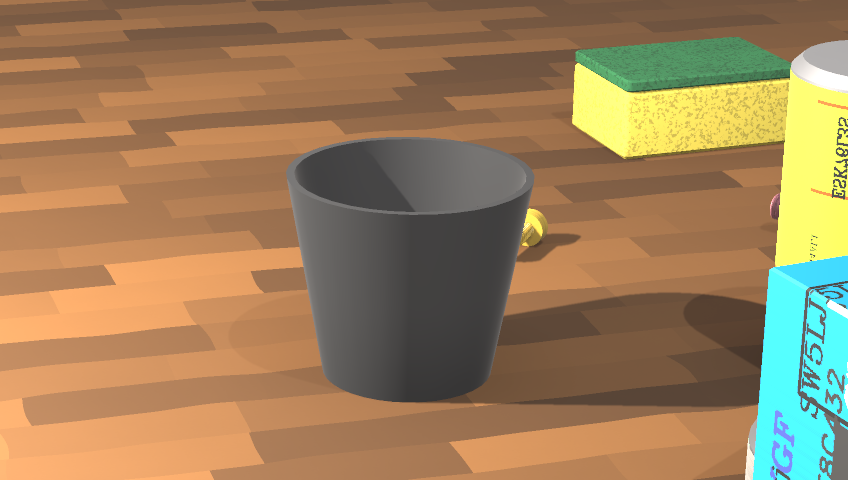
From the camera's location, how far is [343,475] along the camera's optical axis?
2.446 ft

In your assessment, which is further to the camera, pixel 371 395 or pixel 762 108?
pixel 762 108

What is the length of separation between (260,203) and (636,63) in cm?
21.4

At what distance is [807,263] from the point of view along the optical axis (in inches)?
23.36

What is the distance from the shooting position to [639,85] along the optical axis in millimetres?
1069

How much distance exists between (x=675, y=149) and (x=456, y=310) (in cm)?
32.8

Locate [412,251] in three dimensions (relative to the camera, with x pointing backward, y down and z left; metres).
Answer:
(-0.771, 0.004, 0.004)

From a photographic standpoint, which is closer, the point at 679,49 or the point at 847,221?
the point at 847,221

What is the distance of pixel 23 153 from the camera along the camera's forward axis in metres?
1.072

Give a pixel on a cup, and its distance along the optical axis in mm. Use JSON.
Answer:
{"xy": [408, 270], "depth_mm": 775}

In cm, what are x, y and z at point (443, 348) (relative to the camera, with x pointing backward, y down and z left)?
(-79.4, 3.9, -0.7)

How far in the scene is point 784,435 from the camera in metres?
0.595

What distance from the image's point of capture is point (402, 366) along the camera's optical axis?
795 millimetres

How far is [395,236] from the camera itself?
2.522 ft

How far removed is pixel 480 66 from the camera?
4.063ft

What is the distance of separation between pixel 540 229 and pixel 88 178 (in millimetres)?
225

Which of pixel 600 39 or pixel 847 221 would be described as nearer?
pixel 847 221

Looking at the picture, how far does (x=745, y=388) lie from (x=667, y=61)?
1.037 feet
